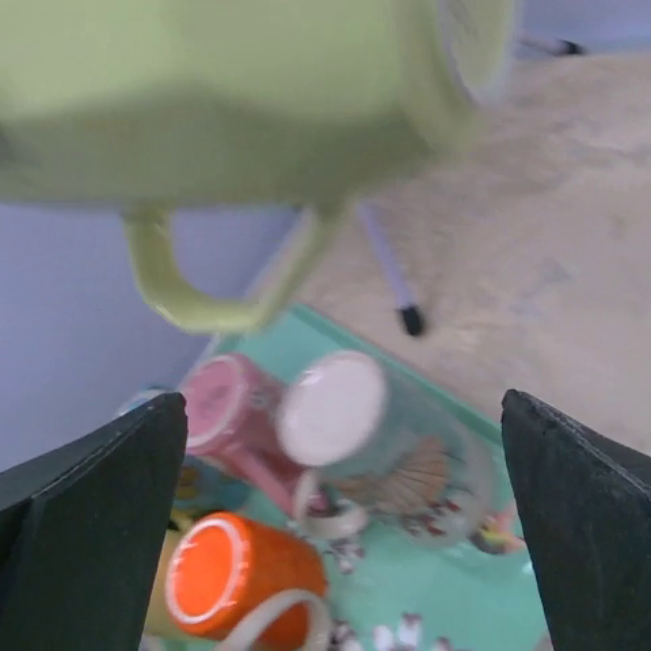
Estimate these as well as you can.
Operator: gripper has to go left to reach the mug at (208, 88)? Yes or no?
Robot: Yes.
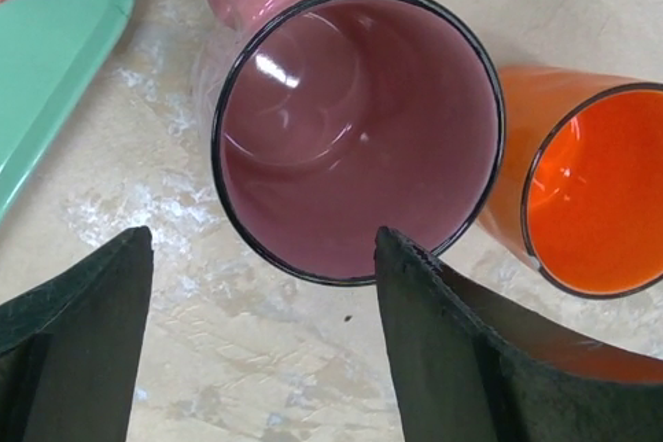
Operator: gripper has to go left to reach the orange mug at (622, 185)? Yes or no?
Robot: No.
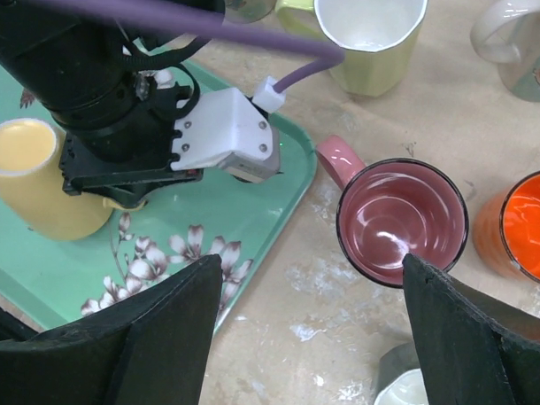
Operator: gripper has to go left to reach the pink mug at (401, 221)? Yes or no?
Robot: No.
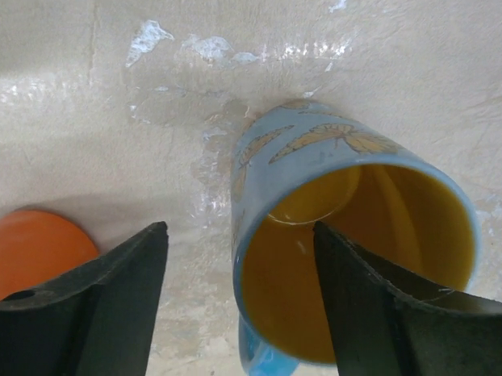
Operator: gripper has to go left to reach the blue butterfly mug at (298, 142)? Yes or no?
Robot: No.
